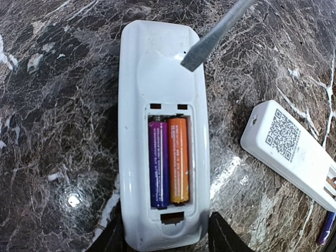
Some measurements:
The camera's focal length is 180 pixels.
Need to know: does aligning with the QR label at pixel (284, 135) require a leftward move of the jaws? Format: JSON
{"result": false}

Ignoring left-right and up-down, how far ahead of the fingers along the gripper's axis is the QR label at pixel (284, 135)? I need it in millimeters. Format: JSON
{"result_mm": 25}

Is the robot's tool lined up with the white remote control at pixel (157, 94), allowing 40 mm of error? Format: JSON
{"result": false}

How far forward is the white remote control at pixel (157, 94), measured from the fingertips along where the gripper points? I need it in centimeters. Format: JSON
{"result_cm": 2.4}

